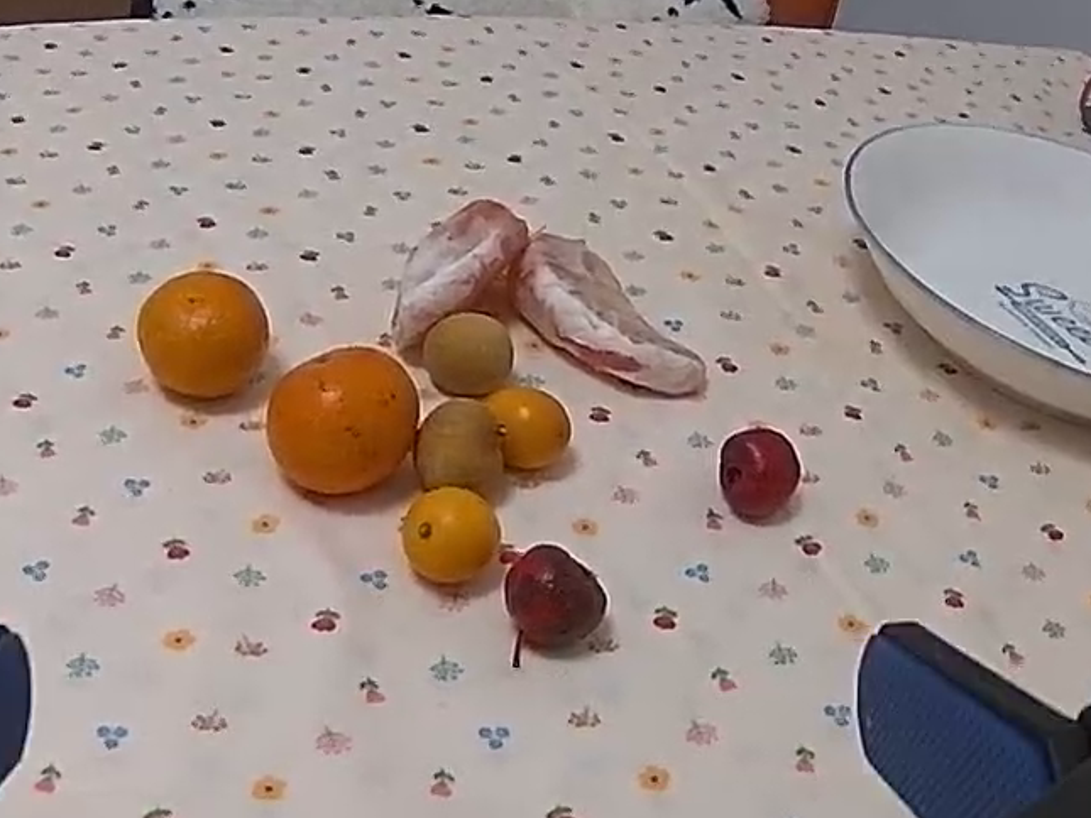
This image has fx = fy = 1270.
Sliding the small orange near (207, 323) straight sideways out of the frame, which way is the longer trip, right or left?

Right.

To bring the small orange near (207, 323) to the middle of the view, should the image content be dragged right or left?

Right.

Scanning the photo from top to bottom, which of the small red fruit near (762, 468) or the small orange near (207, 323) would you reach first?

The small orange.

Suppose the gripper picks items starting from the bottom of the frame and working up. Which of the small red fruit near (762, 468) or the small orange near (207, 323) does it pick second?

The small orange.

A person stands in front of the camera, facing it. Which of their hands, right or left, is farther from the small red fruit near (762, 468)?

Right.

